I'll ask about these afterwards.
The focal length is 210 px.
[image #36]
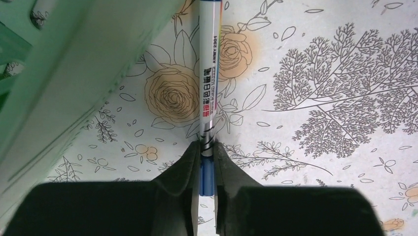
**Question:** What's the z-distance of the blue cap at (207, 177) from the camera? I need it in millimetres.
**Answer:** 152 millimeters.

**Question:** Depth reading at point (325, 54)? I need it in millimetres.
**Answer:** 114 millimeters.

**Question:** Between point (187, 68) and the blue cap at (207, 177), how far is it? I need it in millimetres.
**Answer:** 78 millimeters.

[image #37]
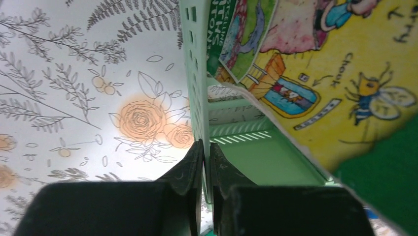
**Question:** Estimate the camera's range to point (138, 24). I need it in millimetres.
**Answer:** 158 millimeters.

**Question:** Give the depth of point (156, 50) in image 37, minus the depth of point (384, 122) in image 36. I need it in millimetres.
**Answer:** 35 millimeters.

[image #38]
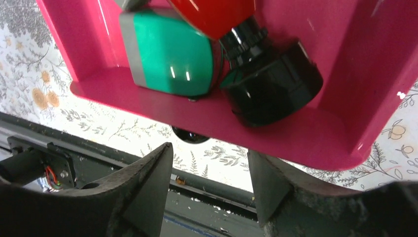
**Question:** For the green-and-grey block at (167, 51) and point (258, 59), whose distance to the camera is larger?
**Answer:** The green-and-grey block at (167, 51).

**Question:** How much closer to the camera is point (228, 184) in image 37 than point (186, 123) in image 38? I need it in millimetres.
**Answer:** 31 millimeters.

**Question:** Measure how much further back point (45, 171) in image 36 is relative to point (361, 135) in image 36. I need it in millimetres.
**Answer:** 27 millimeters.

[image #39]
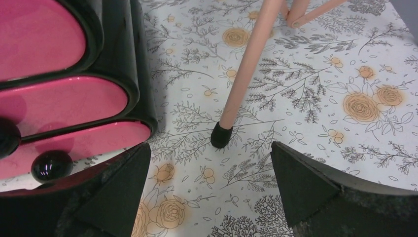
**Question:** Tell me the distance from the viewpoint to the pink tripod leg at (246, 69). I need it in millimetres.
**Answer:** 171 millimeters.

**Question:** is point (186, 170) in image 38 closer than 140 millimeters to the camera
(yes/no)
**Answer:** No.

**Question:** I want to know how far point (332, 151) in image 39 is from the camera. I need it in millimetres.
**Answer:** 223 millimeters.

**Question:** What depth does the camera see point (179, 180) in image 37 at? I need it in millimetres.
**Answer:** 81 millimeters.

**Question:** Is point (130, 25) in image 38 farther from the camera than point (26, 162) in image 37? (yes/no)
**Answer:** No.

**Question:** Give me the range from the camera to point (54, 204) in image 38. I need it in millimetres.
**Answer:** 44 millimeters.

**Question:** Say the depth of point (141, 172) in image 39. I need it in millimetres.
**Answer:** 133 millimeters.

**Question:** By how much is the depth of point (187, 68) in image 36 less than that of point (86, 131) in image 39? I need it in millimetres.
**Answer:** 57 millimeters.

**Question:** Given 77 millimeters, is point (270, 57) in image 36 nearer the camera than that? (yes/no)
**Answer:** No.

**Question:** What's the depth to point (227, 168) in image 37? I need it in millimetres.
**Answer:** 96 millimeters.

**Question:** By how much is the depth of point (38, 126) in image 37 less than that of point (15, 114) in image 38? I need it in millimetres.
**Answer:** 262 millimeters.

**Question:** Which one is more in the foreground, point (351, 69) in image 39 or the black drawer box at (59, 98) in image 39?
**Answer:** The black drawer box at (59, 98) in image 39.

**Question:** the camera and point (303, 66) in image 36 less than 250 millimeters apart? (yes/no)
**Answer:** Yes.

